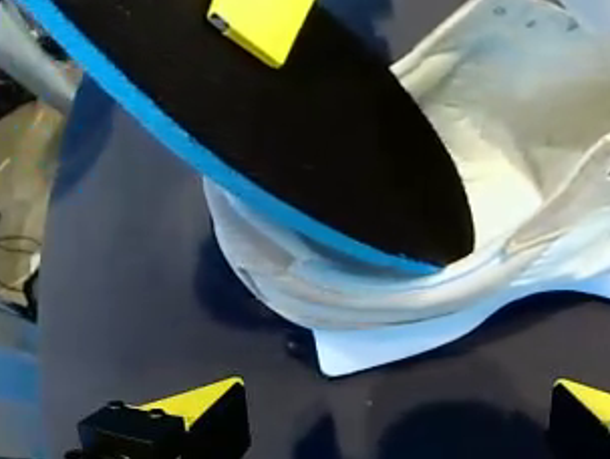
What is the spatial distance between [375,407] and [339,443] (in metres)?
0.026

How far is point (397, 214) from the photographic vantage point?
10.5 centimetres

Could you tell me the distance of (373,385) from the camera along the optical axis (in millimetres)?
190

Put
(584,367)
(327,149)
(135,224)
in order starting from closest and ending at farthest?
(327,149) → (584,367) → (135,224)

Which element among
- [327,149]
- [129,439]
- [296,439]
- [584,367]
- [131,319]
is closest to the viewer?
[129,439]

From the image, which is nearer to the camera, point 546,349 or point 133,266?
point 546,349

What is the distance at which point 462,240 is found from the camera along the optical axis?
0.420 ft

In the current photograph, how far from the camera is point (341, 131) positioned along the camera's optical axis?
0.101 metres

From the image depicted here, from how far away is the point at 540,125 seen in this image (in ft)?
0.532

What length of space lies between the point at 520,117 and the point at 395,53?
13.3 centimetres

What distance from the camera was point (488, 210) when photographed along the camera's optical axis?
0.179 metres

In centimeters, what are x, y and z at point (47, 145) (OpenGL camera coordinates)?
(-126.3, 38.6, -174.2)

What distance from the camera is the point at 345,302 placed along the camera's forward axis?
12.2cm

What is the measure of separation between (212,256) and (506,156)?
17.1 centimetres

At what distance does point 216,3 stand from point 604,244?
0.477ft

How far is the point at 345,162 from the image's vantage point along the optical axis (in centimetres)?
9.7

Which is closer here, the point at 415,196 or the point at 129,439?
the point at 129,439

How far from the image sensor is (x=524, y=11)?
118 millimetres

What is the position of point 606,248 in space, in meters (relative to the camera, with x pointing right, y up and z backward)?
(0.111, -0.007, -0.128)

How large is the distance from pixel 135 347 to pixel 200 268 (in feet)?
0.214

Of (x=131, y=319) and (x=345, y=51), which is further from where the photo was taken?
(x=131, y=319)

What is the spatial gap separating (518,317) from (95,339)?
25.7 cm

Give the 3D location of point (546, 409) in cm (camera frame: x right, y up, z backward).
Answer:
(10.7, -8.4, -15.8)
